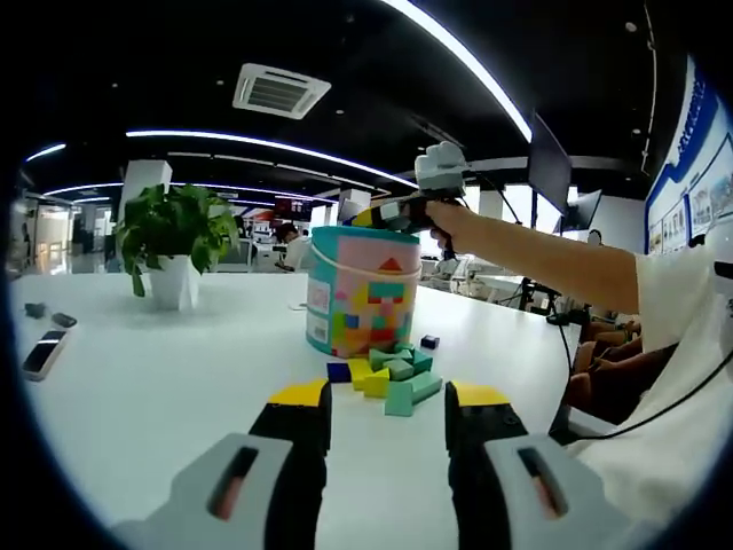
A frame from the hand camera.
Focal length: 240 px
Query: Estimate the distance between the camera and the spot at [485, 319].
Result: Maybe 68 cm.
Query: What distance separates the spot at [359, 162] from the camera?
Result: Around 444 cm.
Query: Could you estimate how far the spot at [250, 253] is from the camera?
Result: It's 247 cm away.
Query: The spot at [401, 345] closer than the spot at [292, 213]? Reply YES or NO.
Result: YES
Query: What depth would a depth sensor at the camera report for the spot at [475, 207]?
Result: Close to 486 cm.
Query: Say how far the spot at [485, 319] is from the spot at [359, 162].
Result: ~456 cm
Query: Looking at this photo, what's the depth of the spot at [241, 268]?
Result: The camera is 245 cm from the spot at [241, 268].
